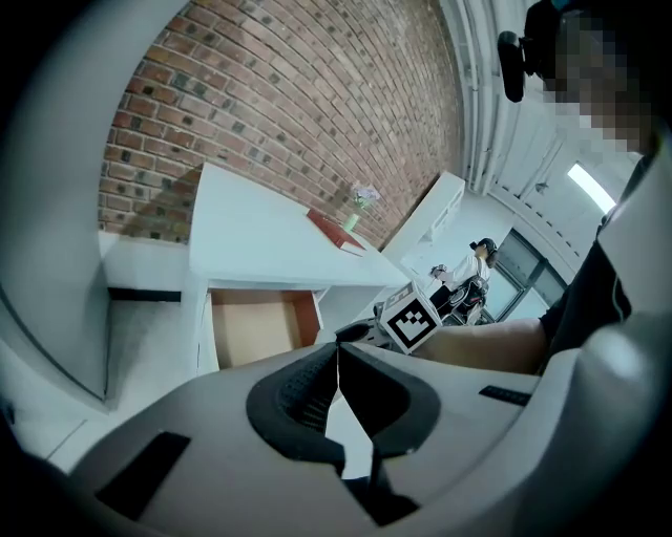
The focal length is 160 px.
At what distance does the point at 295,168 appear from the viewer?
0.715 metres

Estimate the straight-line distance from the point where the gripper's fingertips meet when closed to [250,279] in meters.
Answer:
0.147

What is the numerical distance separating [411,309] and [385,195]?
136.9 cm

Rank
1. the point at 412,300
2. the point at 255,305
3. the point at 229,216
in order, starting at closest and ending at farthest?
the point at 412,300, the point at 229,216, the point at 255,305

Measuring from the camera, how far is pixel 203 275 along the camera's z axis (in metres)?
0.144

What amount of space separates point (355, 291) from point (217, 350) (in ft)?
2.724

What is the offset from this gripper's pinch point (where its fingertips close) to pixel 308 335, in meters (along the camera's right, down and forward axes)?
(-0.102, 0.166, 0.371)

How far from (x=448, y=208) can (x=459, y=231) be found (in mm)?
1217

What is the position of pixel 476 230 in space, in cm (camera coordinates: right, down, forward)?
(251.2, -66.8, 229.3)

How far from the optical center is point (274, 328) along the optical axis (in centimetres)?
43.9

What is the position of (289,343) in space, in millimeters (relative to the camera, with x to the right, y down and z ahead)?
(-151, 240, 456)

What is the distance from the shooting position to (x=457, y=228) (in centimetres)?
248.4

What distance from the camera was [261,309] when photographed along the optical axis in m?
0.433

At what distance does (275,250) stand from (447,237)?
3.188m

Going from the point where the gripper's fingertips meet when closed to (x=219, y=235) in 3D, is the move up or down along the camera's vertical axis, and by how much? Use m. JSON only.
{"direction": "up", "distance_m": 0.101}

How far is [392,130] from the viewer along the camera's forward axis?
2.806 feet

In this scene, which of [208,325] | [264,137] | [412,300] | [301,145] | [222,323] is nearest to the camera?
[412,300]

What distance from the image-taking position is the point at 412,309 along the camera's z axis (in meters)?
0.200

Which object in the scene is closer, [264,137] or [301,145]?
[264,137]

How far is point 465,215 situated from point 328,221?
3.084m

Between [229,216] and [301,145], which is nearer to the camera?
[229,216]

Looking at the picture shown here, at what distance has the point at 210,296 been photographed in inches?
9.86

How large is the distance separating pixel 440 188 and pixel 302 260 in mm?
2003

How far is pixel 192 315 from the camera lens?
23.2cm

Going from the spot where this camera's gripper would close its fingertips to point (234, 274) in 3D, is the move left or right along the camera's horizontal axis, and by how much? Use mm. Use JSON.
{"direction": "left", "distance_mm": 131}

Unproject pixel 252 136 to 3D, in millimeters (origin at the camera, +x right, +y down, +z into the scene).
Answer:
(-350, -538, 497)

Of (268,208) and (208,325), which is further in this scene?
(268,208)
